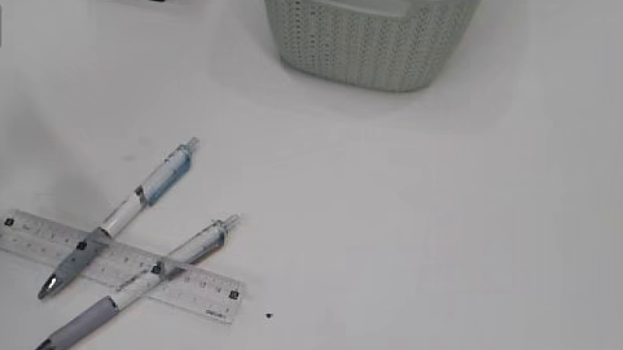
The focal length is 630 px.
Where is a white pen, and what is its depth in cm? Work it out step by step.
Position in the image: (175, 166)
Endpoints: (39, 298), (199, 143)
Size in the image = √((199 − 39)² + (298 − 143)²) = 223 px
Actual size ≈ 15.2 cm
Distance = focal length × actual size ÷ size in the image = 630 × 15.2 ÷ 223 = 42.9 cm
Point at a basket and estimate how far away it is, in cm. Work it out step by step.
Position in the image: (380, 26)
Endpoints: (271, 27), (465, 27)
Size in the image = 465 − 271 = 194 px
Actual size ≈ 13.2 cm
Distance = focal length × actual size ÷ size in the image = 630 × 13.2 ÷ 194 = 42.9 cm
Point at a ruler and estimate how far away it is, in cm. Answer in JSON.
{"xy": [206, 293], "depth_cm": 37.4}
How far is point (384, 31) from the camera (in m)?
0.412
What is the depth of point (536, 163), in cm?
43.5
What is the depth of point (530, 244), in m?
0.401
